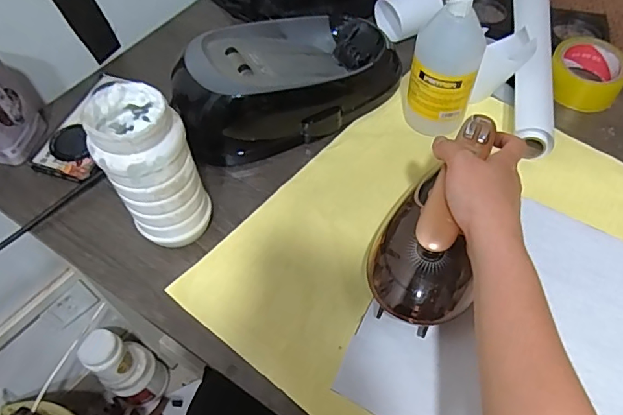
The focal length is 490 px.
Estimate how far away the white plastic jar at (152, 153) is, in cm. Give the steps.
Opposite edges: (101, 84), (199, 237)
Real size: about 17.6 cm
Size in pixels = sqrt((199 - 101)^2 + (237 - 84)^2) = 182 px
Distance = focal length * real size / size in pixels = 490 * 17.6 / 182 = 47.4 cm
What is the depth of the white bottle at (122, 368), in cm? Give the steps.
Opposite edges: (84, 337), (163, 396)
Real size: about 20.9 cm
Size in pixels = sqrt((163 - 84)^2 + (396 - 337)^2) = 99 px
Distance = focal length * real size / size in pixels = 490 * 20.9 / 99 = 103.4 cm
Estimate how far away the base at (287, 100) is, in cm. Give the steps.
Opposite edges: (181, 119), (395, 49)
Real size: about 27.9 cm
Size in pixels = sqrt((395 - 181)^2 + (119 - 49)^2) = 225 px
Distance = focal length * real size / size in pixels = 490 * 27.9 / 225 = 60.8 cm
